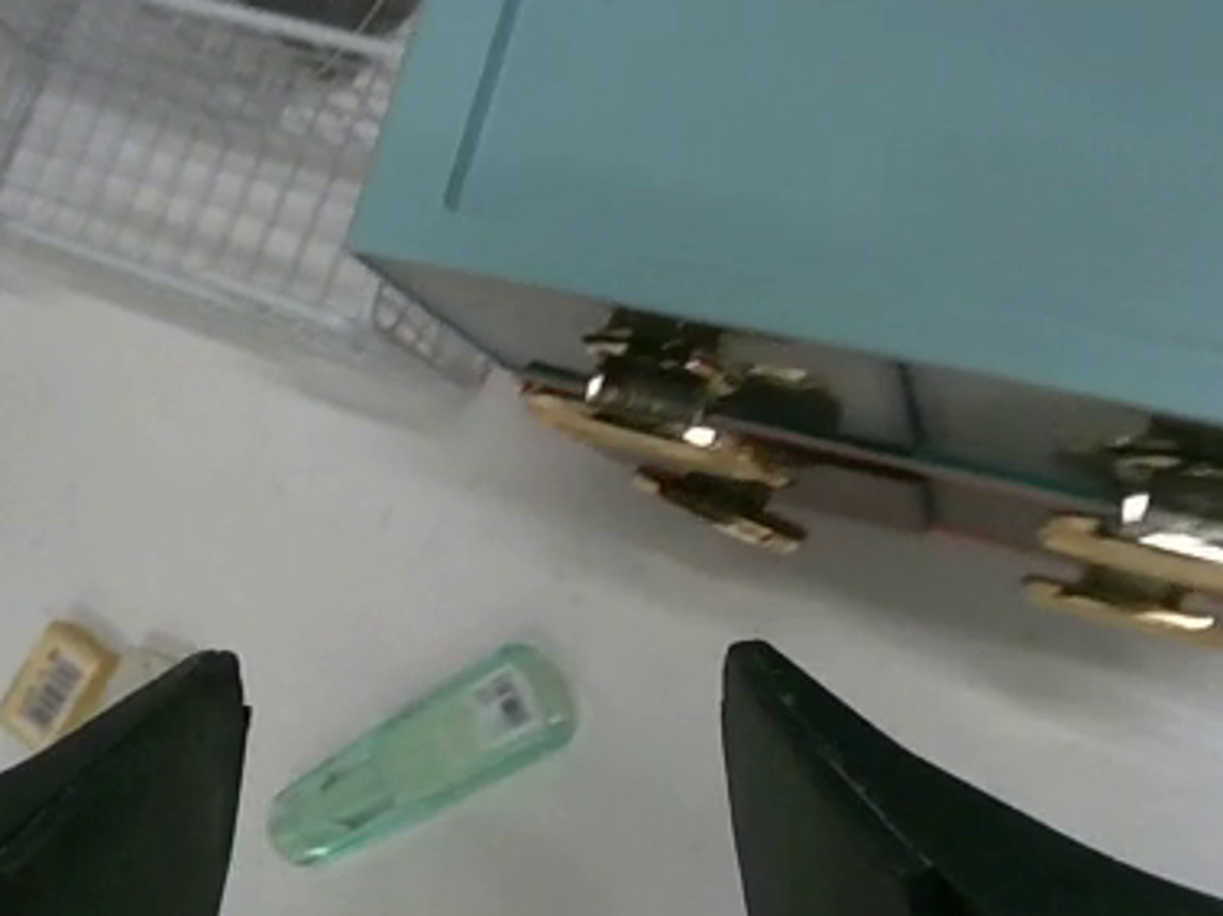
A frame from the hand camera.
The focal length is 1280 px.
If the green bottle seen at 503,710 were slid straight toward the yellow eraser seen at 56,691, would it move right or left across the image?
left

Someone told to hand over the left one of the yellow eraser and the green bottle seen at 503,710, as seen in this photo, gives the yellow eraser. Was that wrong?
no

